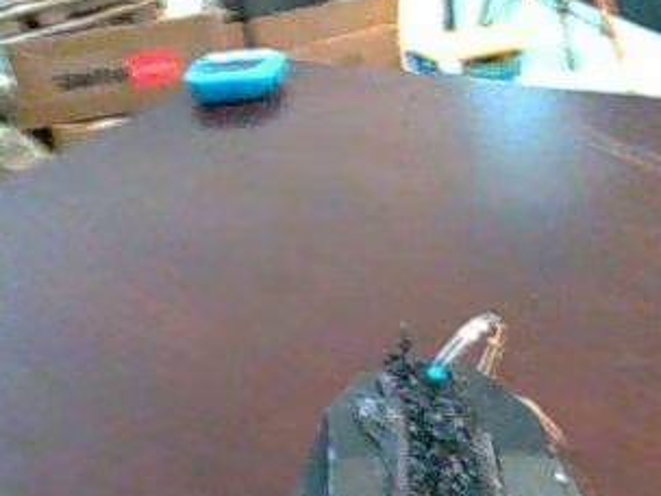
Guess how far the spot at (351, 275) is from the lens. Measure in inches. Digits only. 16.0
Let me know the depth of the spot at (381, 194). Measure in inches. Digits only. 18.8
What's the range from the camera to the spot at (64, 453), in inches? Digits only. 12.7
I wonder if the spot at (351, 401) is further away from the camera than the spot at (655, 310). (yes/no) no
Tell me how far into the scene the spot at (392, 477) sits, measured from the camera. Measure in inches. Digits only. 3.1
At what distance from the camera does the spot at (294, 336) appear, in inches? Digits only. 14.4
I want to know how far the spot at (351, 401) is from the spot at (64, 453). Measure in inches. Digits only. 10.3
